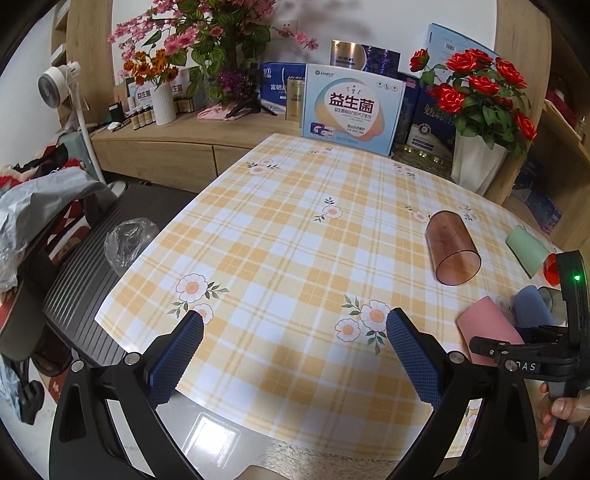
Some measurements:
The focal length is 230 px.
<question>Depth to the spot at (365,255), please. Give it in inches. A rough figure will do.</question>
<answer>From where the picture was taken, the spot at (365,255) is about 12 in away.</answer>
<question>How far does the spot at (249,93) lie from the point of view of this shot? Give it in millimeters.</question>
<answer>Along the camera's viewing axis, the spot at (249,93) is 749 mm out.</answer>
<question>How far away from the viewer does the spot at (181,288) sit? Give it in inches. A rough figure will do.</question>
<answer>In camera coordinates, the spot at (181,288) has a depth of 9 in.</answer>
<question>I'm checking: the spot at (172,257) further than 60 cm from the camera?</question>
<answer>No.</answer>
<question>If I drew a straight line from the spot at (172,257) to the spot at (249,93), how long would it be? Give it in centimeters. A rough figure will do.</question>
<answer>The distance separating the spot at (172,257) and the spot at (249,93) is roughly 78 cm.</answer>
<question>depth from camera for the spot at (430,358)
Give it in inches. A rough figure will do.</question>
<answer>The range from the camera to the spot at (430,358) is 3 in.</answer>
